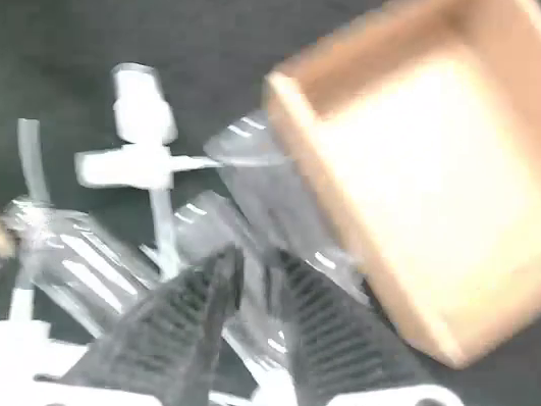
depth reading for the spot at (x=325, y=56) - 25.8 centimeters.
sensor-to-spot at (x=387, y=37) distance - 27.0 centimeters.
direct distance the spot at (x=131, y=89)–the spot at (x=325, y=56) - 11.1 centimeters.
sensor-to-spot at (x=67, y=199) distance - 25.7 centimeters.
